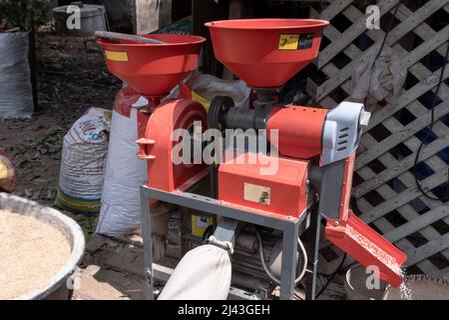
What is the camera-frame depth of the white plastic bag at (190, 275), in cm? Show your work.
Opposite edges: (159, 292), (229, 292)
True size across the line of sight ≈ 22.1 cm
Size in pixels = 229 - 159 = 70 px
Focal length ≈ 450 px
Depth = focal length · true size / size in pixels = 450 · 22.1 / 70 = 142.1 cm
